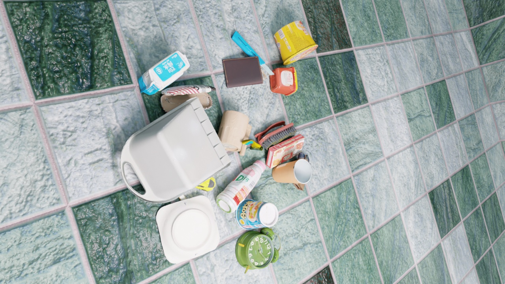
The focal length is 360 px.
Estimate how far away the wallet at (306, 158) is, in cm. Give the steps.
Opposite edges: (304, 153), (297, 189)
Real size parallel to the image plane ≈ 12.8 cm
Size in pixels = √((304 − 297)² + (189 − 153)²) = 37 px
Depth = focal length × real size ÷ size in pixels = 360 × 12.8 ÷ 37 = 124.5 cm
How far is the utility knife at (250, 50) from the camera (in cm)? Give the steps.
Opposite edges: (233, 33), (271, 75)
Real size parallel to the image plane ≈ 18.9 cm
Size in pixels = √((271 − 233)² + (75 − 33)²) = 57 px
Depth = focal length × real size ÷ size in pixels = 360 × 18.9 ÷ 57 = 119.4 cm
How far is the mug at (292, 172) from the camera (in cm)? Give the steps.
Opposite edges: (272, 171), (312, 171)
Real size parallel to the image plane ≈ 13.2 cm
Size in pixels = 312 − 272 = 40 px
Depth = focal length × real size ÷ size in pixels = 360 × 13.2 ÷ 40 = 118.8 cm
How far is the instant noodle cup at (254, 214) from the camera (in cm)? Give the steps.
Opposite edges: (235, 214), (278, 214)
Real size parallel to the image plane ≈ 13.2 cm
Size in pixels = 278 − 235 = 43 px
Depth = focal length × real size ÷ size in pixels = 360 × 13.2 ÷ 43 = 110.5 cm
